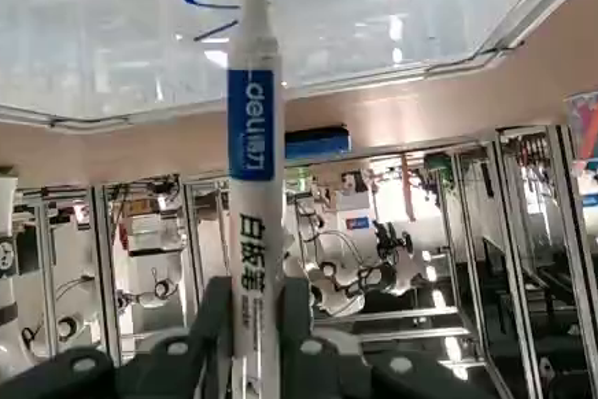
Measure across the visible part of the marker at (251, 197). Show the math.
True size ≈ 1.3 cm
Edge pixels: (229, 197), (281, 197)
Size in pixels = 281 − 229 = 52 px
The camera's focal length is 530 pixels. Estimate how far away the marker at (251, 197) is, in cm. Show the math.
Distance = focal length × true size ÷ size in pixels = 530 × 1.3 ÷ 52 = 13.2 cm
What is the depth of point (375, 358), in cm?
11.2
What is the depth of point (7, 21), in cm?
17.8
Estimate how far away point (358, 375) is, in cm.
10.5
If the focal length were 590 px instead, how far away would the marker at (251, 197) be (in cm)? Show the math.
Distance = focal length × true size ÷ size in pixels = 590 × 1.3 ÷ 52 = 14.8 cm
